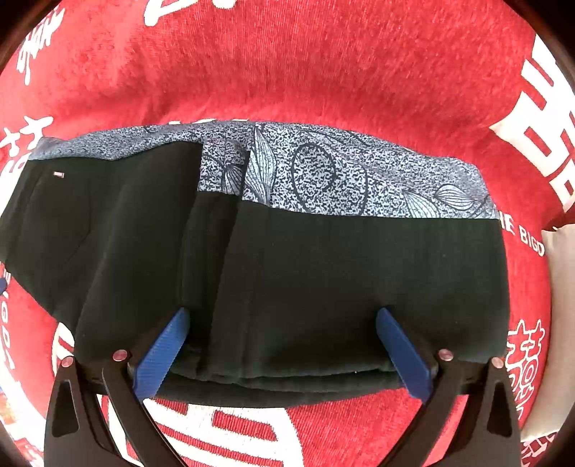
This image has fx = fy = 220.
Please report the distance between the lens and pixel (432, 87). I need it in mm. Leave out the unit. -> 119
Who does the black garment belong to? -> The photo doesn't show who owns it.
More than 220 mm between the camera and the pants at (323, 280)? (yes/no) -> no
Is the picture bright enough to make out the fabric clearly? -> Yes, bright and clear
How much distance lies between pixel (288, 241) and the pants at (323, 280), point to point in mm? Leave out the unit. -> 29
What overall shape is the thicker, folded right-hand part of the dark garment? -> It is roughly rectangular with rounded corners.
